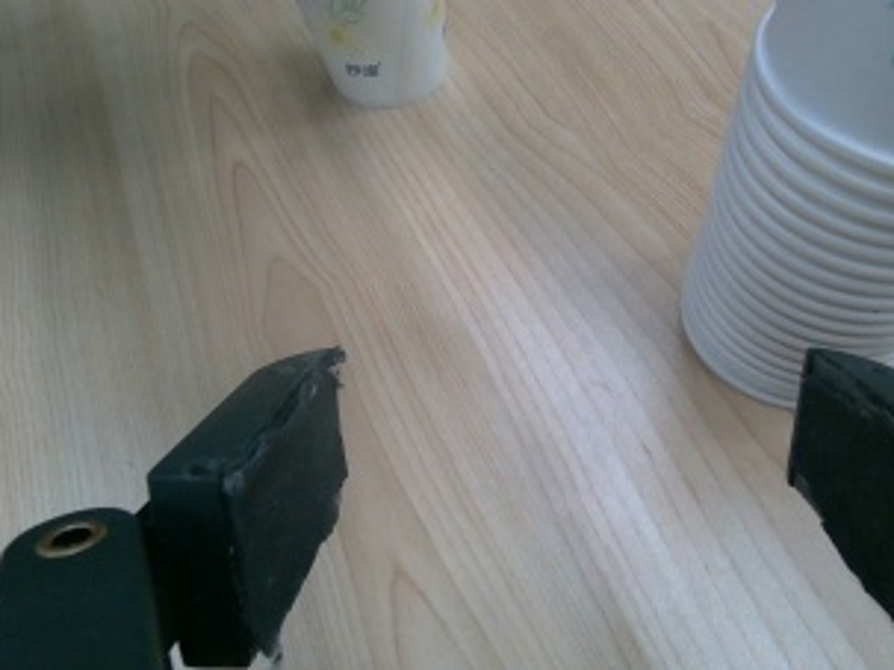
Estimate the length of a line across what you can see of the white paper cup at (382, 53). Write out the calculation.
Real size ≈ 5.2 cm
Opposite edges: (323, 53), (447, 53)
Size in pixels = 447 - 323 = 124 px
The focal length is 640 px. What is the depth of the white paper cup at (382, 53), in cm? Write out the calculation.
Distance from the camera = focal length × real size / size in pixels = 640 × 5.2 / 124 = 26.8 cm
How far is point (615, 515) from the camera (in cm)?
18.3
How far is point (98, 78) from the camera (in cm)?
30.3
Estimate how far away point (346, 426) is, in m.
0.202
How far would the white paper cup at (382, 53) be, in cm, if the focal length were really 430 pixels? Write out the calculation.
Distance from the camera = focal length × real size / size in pixels = 430 × 5.2 / 124 = 18.0 cm
